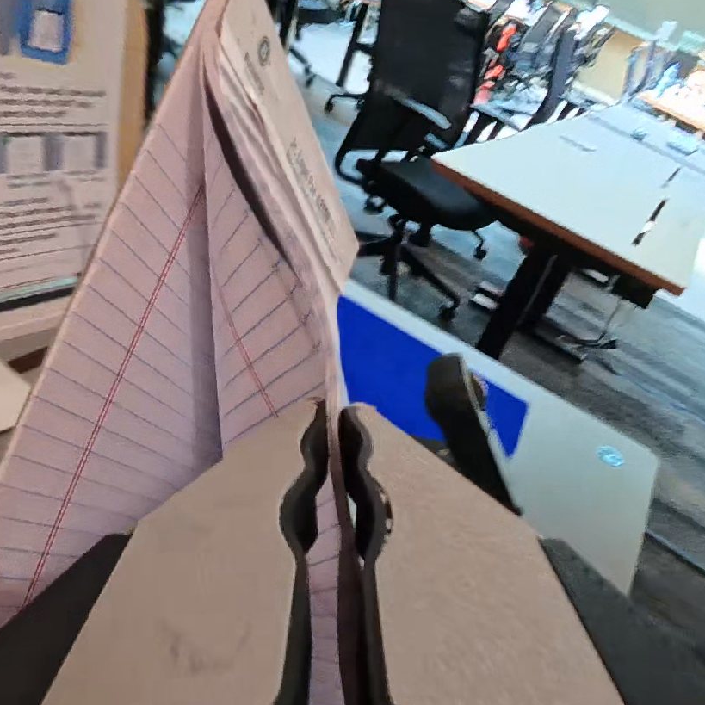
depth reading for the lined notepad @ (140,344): 13.3 cm
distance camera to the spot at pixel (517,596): 8.2 cm
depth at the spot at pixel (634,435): 271.4 cm
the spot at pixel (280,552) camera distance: 8.9 cm
